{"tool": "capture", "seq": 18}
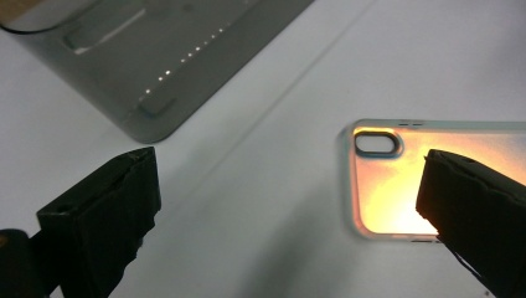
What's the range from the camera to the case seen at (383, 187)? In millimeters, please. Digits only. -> 167
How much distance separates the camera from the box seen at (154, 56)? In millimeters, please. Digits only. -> 221
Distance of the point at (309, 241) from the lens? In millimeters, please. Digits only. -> 158
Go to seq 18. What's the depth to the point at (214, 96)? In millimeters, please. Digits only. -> 202
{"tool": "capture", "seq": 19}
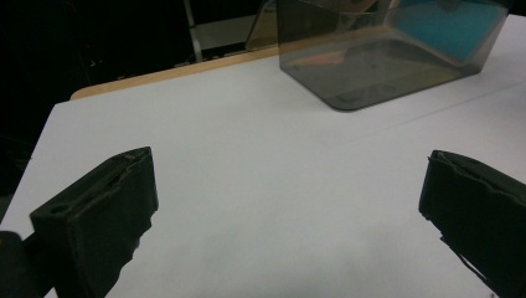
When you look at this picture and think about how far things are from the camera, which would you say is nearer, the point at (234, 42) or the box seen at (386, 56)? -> box seen at (386, 56)
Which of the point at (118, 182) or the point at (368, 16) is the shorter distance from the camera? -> point at (118, 182)
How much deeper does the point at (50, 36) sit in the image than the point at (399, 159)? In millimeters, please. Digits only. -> 949
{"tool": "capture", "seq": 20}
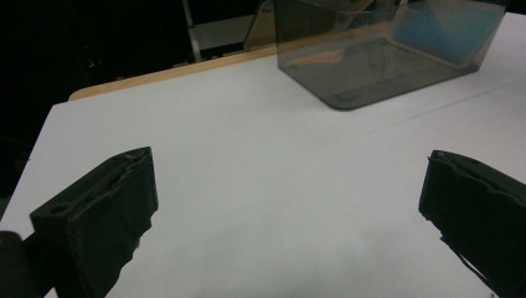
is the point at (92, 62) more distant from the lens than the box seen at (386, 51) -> Yep
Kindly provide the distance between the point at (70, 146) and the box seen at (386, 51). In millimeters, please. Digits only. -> 341
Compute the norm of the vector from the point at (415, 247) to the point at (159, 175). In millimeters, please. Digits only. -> 204
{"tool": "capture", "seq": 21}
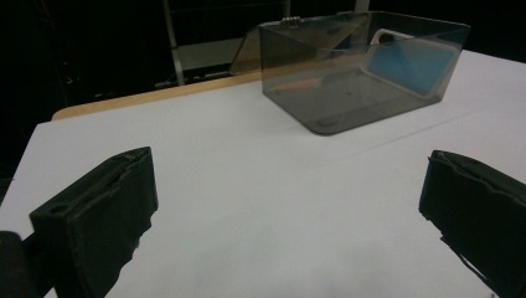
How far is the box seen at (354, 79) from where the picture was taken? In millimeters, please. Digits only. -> 287
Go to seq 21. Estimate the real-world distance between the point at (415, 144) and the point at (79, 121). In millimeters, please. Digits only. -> 429
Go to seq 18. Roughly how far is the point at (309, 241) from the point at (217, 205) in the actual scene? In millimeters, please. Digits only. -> 60
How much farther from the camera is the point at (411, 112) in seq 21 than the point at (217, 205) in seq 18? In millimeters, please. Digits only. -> 192
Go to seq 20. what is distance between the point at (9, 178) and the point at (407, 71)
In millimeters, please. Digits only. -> 1663
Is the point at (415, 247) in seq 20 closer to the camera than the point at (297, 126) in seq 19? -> Yep
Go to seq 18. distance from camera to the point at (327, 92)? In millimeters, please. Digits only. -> 198
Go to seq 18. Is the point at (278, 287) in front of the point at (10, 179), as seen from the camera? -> Yep
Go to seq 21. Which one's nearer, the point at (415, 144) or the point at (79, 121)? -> point at (415, 144)
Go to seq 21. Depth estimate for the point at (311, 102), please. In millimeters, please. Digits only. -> 307
